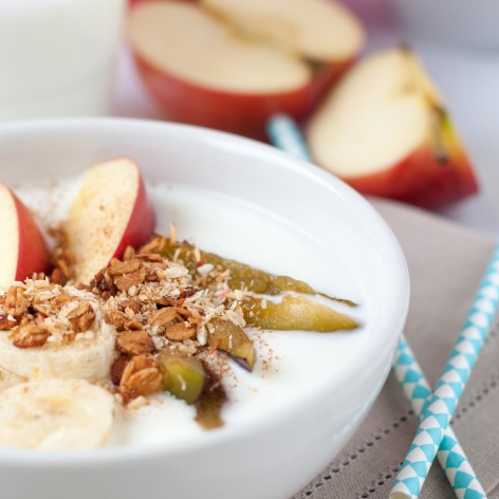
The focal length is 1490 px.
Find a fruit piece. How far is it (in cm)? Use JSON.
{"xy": [240, 273], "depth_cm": 38.2}
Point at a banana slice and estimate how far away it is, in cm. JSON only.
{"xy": [47, 416], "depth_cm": 32.0}
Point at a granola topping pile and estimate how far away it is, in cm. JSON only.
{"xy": [135, 314], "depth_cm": 36.0}
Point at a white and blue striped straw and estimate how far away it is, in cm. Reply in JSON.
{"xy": [479, 321], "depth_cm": 40.3}
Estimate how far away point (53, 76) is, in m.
0.497
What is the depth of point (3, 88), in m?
0.492
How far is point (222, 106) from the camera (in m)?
0.537
